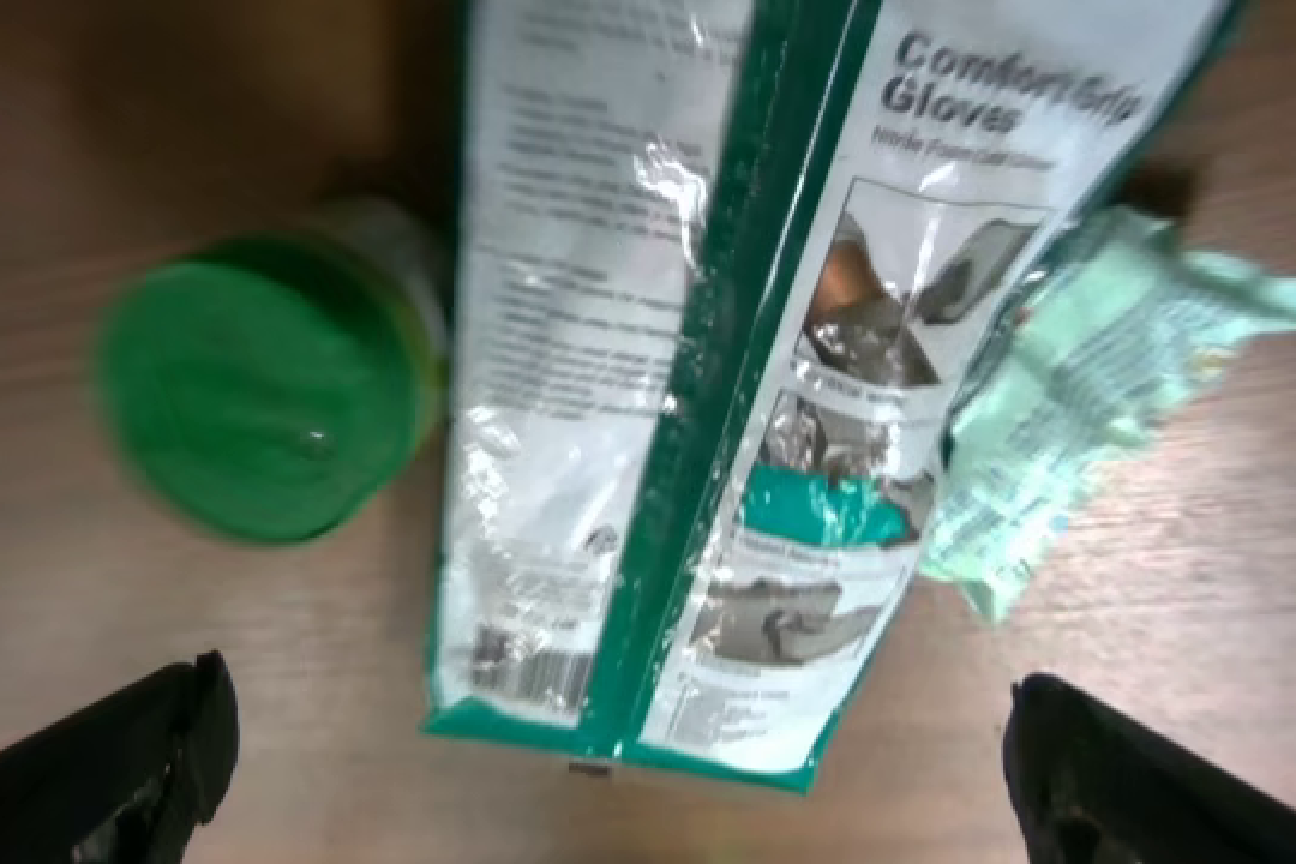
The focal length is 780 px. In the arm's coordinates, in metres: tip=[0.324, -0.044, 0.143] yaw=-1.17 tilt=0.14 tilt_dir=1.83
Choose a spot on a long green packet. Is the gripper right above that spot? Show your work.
Long green packet: at (716, 346)
Going straight down, the gripper lands at: (661, 408)
Gap right in the picture ~ 0.013 m
Gap up in the picture ~ 0.017 m
Picture right, in the arm's axes = (cos(yaw), sin(yaw)) = (cos(-1.17), sin(-1.17)) = (0.390, -0.921)
Picture up, in the arm's axes = (-sin(yaw), cos(yaw)) = (0.921, 0.390)
Move = gap right * picture right + gap up * picture up = 0.013 * (0.390, -0.921) + 0.017 * (0.921, 0.390) = (0.021, -0.005) m
New position = tip + move = (0.324, -0.044) + (0.021, -0.005) = (0.345, -0.049) m
Length of the move = sqrt(0.021**2 + (-0.005)**2) = 0.022 m
Lined up (within 0.02 m)? 0.022 >= 0.02, so no
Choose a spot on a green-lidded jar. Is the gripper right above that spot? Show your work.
Green-lidded jar: at (274, 344)
Going straight down, the gripper lands at: (661, 408)
Gap right in the picture ~ -0.077 m
Gap up in the picture ~ 0.023 m
Picture right, in the arm's axes = (cos(yaw), sin(yaw)) = (cos(-1.17), sin(-1.17)) = (0.390, -0.921)
Picture up, in the arm's axes = (-sin(yaw), cos(yaw)) = (0.921, 0.390)
Move = gap right * picture right + gap up * picture up = -0.077 * (0.390, -0.921) + 0.023 * (0.921, 0.390) = (-0.009, 0.080) m
New position = tip + move = (0.324, -0.044) + (-0.009, 0.080) = (0.315, 0.036) m
Length of the move = sqrt((-0.009)**2 + 0.080**2) = 0.081 m
Lined up (within 0.02 m)? 0.081 >= 0.02, so no
